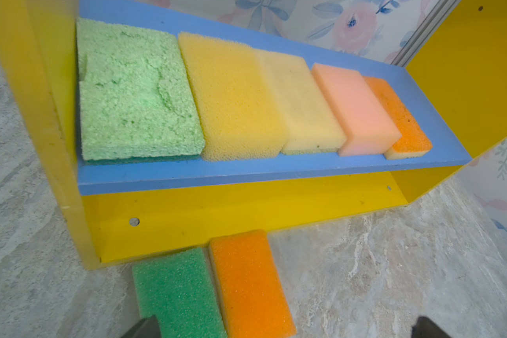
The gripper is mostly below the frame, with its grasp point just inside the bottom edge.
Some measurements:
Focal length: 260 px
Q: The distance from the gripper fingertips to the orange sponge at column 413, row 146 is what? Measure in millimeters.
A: 276
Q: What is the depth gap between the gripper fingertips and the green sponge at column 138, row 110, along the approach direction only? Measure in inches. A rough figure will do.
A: 5
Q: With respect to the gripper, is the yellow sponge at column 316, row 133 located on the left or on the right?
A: right
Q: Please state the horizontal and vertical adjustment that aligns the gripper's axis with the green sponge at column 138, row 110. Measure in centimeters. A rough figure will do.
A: left: 10, up: 5
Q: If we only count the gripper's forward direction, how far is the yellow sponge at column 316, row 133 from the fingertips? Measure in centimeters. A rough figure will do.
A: 17
